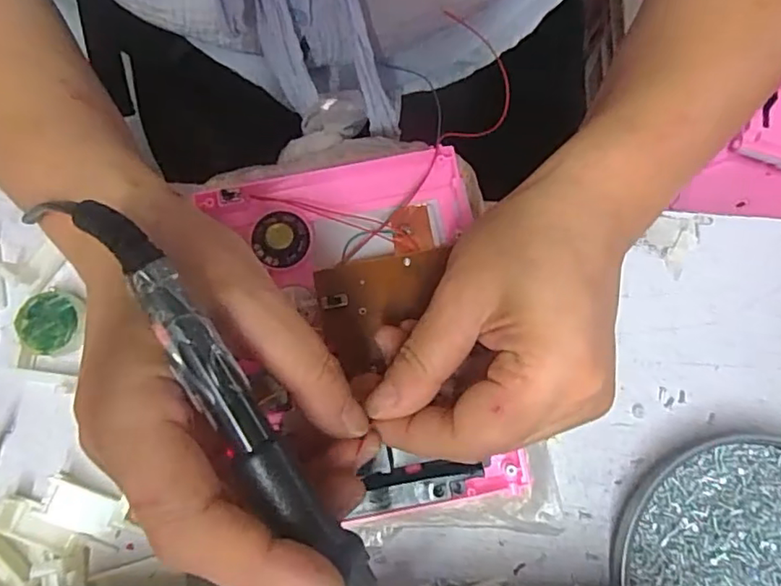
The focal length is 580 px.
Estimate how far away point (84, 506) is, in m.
0.275
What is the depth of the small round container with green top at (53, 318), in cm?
30.3
